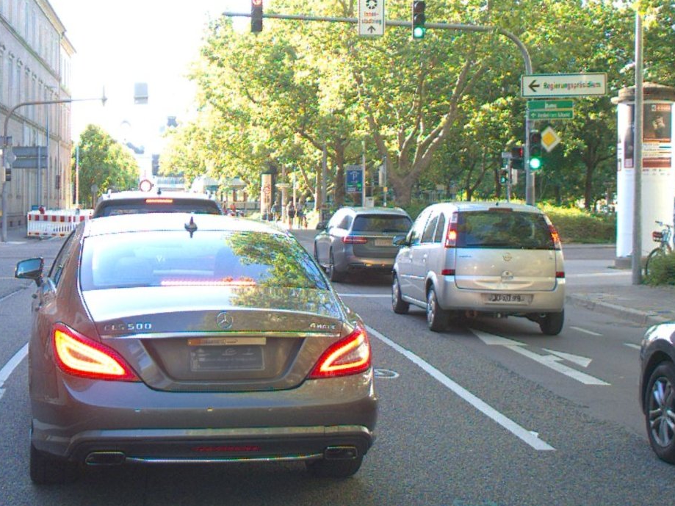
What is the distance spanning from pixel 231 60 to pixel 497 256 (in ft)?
190

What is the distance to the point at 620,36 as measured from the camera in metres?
55.1

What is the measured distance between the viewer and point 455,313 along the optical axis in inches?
588

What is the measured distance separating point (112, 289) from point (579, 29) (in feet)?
142

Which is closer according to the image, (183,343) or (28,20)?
(183,343)

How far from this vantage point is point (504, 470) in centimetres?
716

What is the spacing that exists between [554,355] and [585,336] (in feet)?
7.39

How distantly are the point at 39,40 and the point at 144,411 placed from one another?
6957 cm

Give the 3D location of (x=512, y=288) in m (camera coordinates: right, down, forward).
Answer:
(2.10, 0.40, 14.78)

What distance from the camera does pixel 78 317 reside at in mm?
5653

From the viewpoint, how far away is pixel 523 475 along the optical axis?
7.08 m

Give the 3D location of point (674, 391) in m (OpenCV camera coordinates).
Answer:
(2.09, 0.82, 7.75)

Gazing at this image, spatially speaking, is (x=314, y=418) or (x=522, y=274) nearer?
(x=314, y=418)

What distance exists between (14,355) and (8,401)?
2861mm

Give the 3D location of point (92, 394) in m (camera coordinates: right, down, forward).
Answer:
(-1.17, 0.65, 5.65)

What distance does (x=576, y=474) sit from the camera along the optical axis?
23.5 ft

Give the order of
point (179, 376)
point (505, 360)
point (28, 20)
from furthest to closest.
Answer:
point (28, 20)
point (505, 360)
point (179, 376)

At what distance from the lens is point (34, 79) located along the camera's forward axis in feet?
230

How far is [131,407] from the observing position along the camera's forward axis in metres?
5.51

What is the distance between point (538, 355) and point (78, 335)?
806 centimetres

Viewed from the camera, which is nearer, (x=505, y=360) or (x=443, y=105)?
(x=505, y=360)

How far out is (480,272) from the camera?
14.8 m

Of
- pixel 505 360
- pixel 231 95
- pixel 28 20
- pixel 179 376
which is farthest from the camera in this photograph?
pixel 231 95
